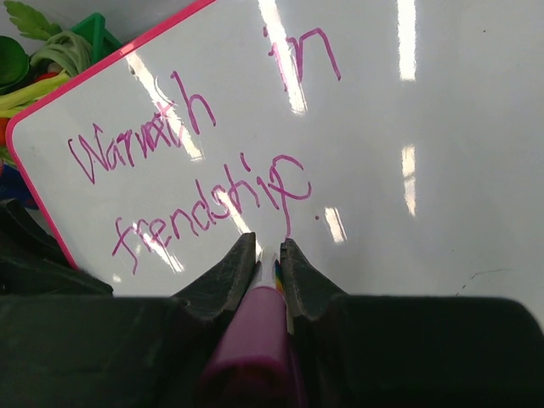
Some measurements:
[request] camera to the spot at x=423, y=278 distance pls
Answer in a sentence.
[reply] It's roughly 0.219 metres from the lens.
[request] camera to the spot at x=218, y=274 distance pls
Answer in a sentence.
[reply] It's roughly 0.098 metres from the lens.
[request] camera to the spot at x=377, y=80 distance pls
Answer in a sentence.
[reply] It's roughly 0.197 metres from the lens.
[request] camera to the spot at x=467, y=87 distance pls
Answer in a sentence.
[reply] It's roughly 0.185 metres from the lens.
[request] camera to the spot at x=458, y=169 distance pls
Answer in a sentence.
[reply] It's roughly 0.197 metres from the lens.
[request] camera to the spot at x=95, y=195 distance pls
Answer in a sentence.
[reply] It's roughly 0.274 metres from the lens.
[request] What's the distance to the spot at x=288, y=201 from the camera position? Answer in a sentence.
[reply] Its depth is about 0.230 metres.
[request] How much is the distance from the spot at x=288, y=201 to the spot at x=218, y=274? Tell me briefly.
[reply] Around 0.137 metres.
